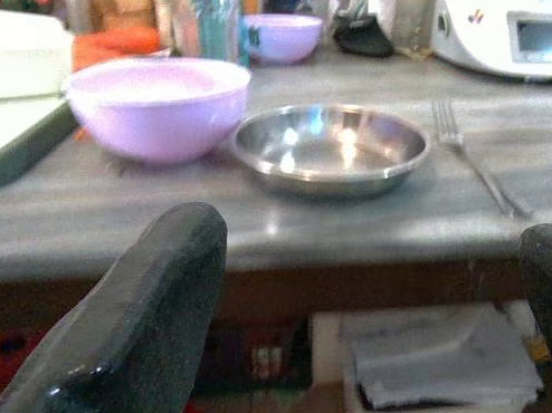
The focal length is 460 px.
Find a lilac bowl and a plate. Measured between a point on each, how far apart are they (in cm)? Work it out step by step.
Lilac bowl: pixel (156, 105), depth: about 31.4 cm
Plate: pixel (329, 147), depth: about 40.4 cm
Offset in the image plane: about 11.8 cm
Depth offset = 40.4 - 31.4 = 9.0 cm
Distance = sqrt(offset in the image plane^2 + depth offset^2) = sqrt(11.8^2 + 9.0^2) = 14.8 cm
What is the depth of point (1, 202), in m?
0.310
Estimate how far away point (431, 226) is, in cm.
30.7
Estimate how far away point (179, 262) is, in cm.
7.5
